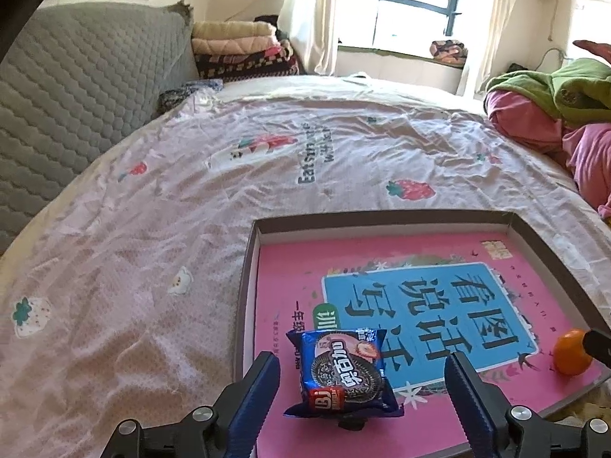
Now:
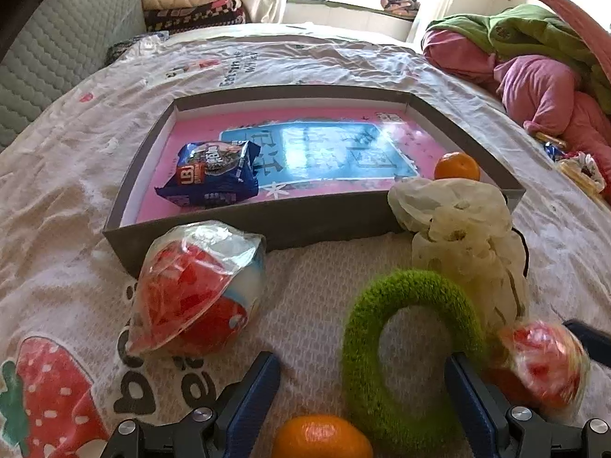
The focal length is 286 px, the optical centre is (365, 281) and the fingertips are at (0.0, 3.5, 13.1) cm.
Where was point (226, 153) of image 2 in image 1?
[358, 359]
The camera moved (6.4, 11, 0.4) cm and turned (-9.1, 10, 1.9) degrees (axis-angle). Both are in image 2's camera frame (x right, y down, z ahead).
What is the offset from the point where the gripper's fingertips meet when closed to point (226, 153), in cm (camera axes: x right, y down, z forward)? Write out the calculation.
Same point in image 1: (358, 359)
Lens distortion: too large to triangulate
Depth by eye ≈ 16.5 cm
Right of the camera ≈ -9.5 cm
Down from the camera ≈ -8.8 cm
From the fingertips = (right, down, depth) - fingertips = (-9.5, -8.8, 16.5) - (0.0, 3.5, 13.1) = (-9.5, -12.3, 3.4) cm
Between the fingers? no
